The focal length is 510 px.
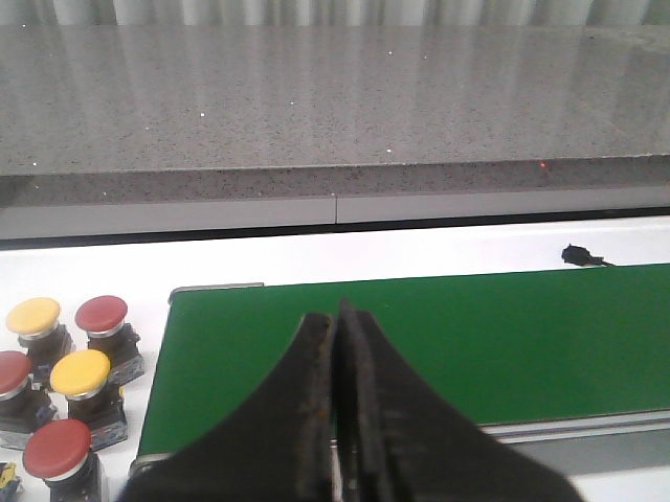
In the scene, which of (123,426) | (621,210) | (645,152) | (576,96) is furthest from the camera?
(576,96)

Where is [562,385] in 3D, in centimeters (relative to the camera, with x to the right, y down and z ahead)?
(16.1, 11.2, 36.7)

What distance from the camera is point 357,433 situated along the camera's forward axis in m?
0.080

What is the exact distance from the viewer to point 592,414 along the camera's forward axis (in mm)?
348

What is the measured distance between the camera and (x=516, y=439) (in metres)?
0.348

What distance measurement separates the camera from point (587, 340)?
40.0cm

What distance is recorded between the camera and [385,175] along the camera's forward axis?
0.587 meters

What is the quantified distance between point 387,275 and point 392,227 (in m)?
0.096

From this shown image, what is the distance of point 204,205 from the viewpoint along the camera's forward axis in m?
0.596

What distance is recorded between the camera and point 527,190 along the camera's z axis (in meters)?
0.630

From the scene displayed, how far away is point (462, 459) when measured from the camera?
0.063m

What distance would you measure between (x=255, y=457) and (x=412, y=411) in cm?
2.5

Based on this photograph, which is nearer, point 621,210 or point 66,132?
point 66,132

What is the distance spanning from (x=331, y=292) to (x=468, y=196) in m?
0.267

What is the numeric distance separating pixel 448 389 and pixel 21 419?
30.8 centimetres

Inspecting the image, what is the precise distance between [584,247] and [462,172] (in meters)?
0.174

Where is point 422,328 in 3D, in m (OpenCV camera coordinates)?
(0.069, 0.080, 0.408)

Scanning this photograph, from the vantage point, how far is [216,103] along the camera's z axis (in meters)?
0.711

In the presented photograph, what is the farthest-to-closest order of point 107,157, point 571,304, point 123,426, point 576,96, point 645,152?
point 576,96
point 645,152
point 107,157
point 571,304
point 123,426

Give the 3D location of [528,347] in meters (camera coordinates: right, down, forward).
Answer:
(0.147, 0.092, 0.394)

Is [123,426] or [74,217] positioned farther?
[74,217]

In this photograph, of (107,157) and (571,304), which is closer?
(571,304)

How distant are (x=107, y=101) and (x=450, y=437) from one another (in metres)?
0.746
